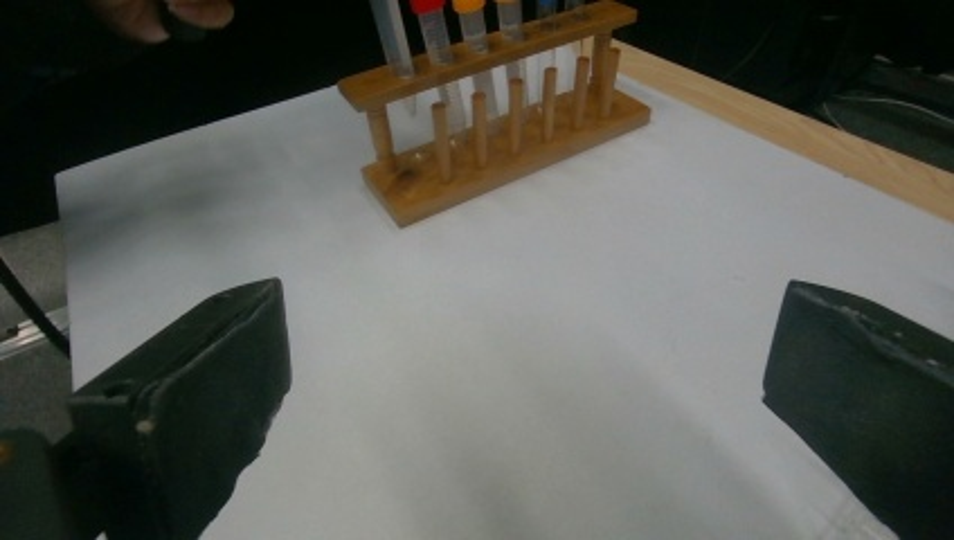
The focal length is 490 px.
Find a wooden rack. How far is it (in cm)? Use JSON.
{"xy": [421, 178], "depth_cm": 35.9}
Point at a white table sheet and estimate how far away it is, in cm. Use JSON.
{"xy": [532, 334], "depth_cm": 27.6}
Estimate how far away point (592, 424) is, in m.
0.237
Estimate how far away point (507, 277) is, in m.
0.308
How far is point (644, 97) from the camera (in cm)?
45.6
